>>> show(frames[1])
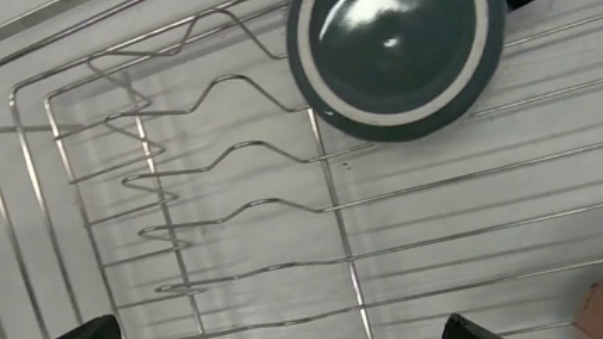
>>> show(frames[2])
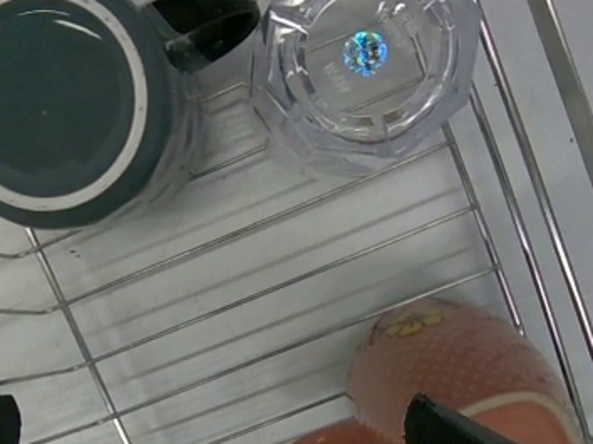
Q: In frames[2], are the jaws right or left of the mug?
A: right
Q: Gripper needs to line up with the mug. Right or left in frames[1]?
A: right
